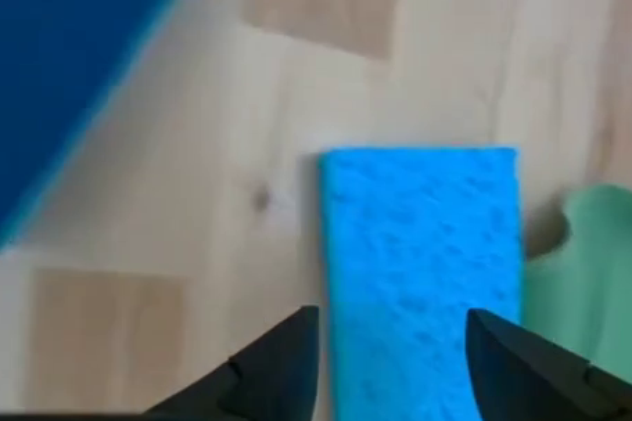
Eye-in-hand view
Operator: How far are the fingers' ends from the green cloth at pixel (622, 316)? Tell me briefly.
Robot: About 12.3 cm straight-line.
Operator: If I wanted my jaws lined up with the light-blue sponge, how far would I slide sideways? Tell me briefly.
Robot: 1.1 cm right, more or less.
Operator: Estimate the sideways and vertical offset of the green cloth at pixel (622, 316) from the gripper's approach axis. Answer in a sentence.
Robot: Move 9.9 cm right and 3.4 cm down.
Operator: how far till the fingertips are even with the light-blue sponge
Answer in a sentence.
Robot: It's 2.4 cm.
